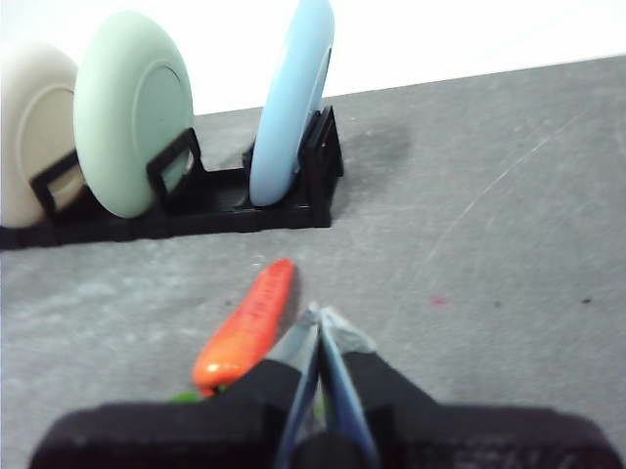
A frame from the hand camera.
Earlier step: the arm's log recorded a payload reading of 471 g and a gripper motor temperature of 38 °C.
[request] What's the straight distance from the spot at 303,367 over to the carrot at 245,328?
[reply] 18.6 centimeters.
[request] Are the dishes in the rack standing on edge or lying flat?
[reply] They are standing on edge in the rack.
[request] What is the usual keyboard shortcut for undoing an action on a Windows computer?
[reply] Ctrl+Z
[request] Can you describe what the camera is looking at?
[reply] The camera looks over a grey, slightly marked surface with a black rack of pastel-coloured plates at the back left. An orange-red, carrot-shaped object lies in front of the rack, with a bit of bright green near its lower end. The gripper is in view at the bottom of the picture.
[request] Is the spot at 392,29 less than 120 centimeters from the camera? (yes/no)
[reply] Yes.
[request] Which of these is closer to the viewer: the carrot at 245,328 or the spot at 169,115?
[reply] The carrot at 245,328.
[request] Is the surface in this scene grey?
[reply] Yes, the surface is grey.
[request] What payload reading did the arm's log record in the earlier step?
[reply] The log recorded a payload reading of 471 g.
